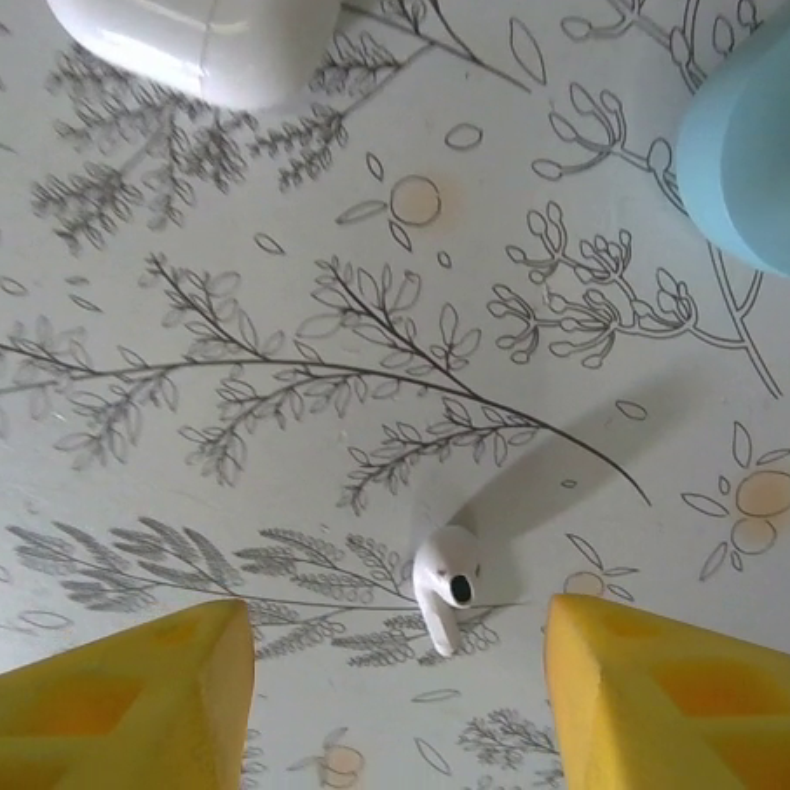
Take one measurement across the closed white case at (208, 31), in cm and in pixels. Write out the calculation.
Physical size ≈ 4.1 cm
Edge pixels: (65, 31), (332, 31)
Size in the image = 332 - 65 = 267 px
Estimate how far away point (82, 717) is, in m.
0.073
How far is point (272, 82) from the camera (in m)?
0.103
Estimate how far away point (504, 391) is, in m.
0.134
